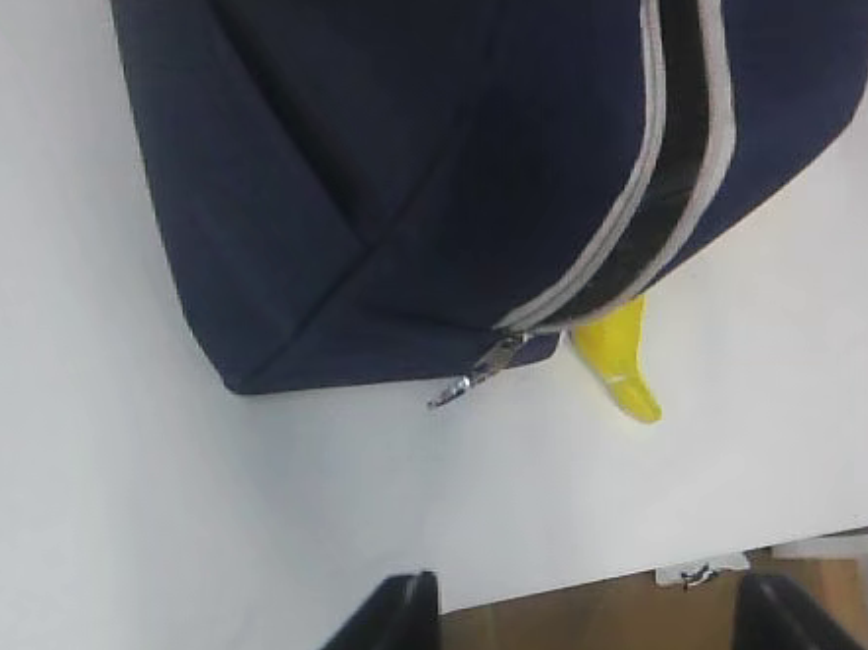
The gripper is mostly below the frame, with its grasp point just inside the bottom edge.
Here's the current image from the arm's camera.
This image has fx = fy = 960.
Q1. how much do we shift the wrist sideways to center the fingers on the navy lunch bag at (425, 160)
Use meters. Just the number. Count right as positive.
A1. -0.037

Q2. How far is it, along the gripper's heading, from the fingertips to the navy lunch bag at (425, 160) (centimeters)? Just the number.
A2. 12.7

